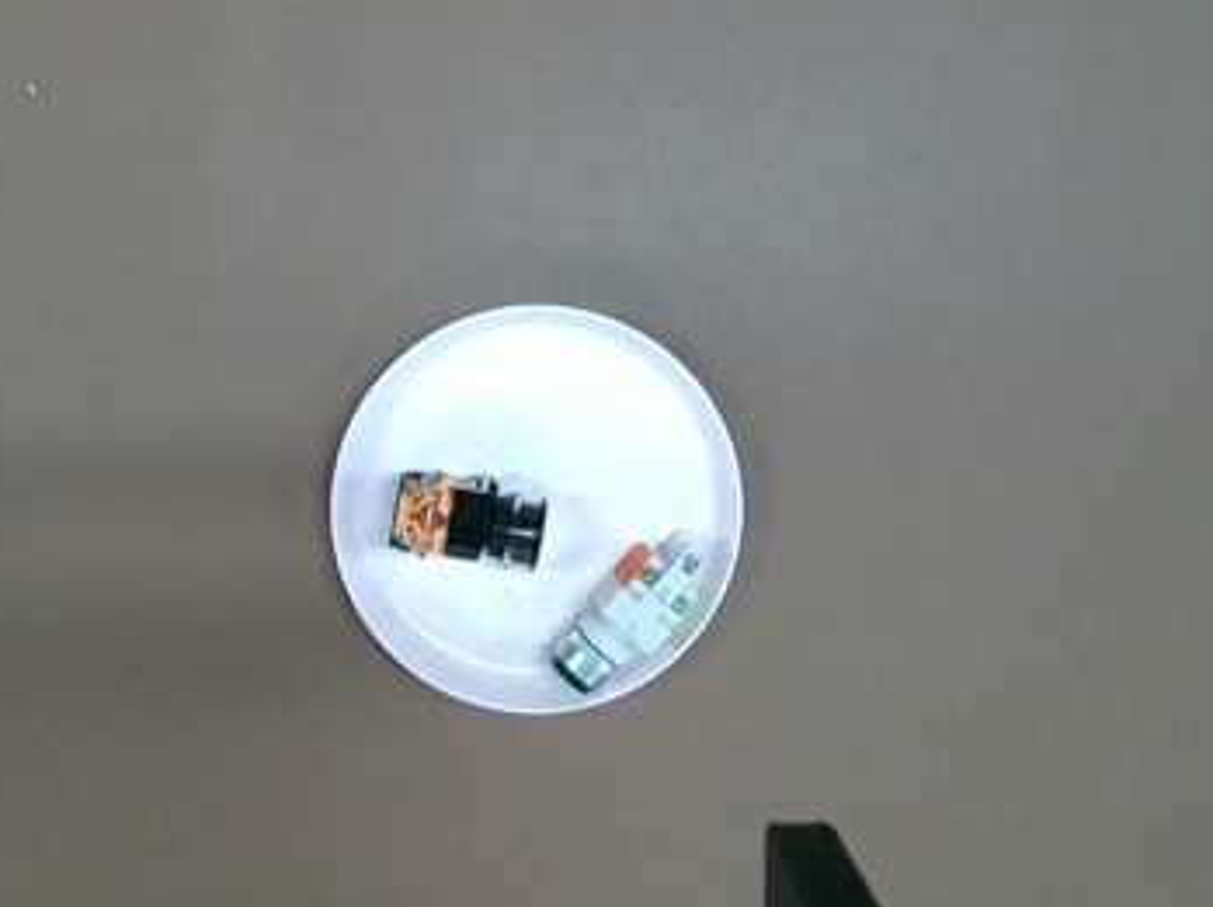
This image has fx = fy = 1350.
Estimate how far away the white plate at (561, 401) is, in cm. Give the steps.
Actual size ≈ 18.5 cm
Opposite edges: (392, 653), (680, 365)
Apparent size = √((680 - 392)² + (653 - 365)²) = 407 px
Distance = focal length · actual size / apparent size = 1350 · 18.5 / 407 = 61.4 cm
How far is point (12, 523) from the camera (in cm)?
62.2
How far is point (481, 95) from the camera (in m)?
0.610
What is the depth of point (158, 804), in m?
0.628
